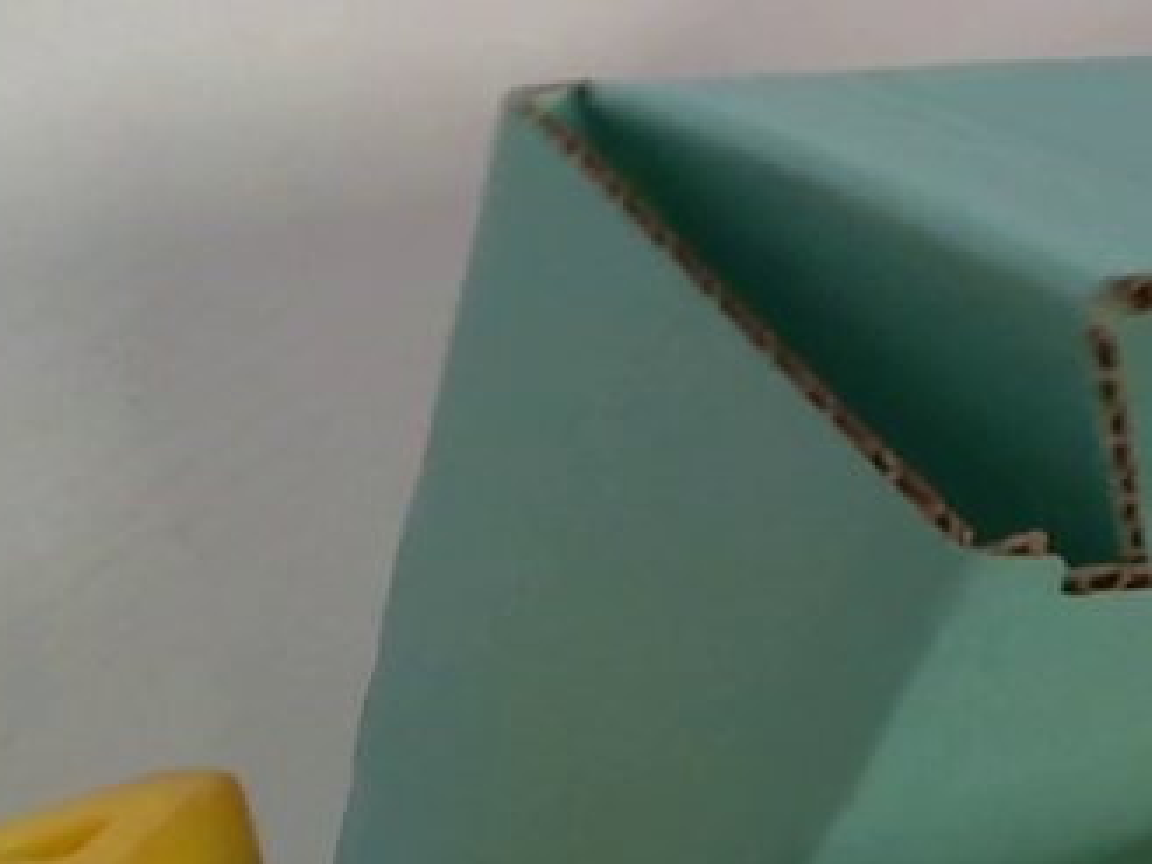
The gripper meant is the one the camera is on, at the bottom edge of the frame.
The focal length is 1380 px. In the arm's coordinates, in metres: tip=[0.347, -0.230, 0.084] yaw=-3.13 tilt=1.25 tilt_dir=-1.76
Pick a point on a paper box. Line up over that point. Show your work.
Paper box: pixel (726, 655)
Going straight down, the gripper lands at: (807, 844)
Offset right in the picture ≈ -0.018 m
Offset up in the picture ≈ -0.002 m
Picture right, in the arm's axes = (cos(yaw), sin(yaw)) = (cos(-3.13), sin(-3.13)) = (-1.000, -0.012)
Picture up, in the arm's axes = (-sin(yaw), cos(yaw)) = (0.012, -1.000)
Move = offset right × picture right + offset up × picture up = -0.018 × (-1.000, -0.012) + (-0.002) × (0.012, -1.000) = (0.018, 0.002) m
Goal = tip + move = (0.347, -0.230) + (0.018, 0.002) = (0.365, -0.228) m
Distance to move = √(0.018² + 0.002²) = 0.018 m
Lined up to begin with (within 0.02 m)? 0.018 < 0.02, so yes
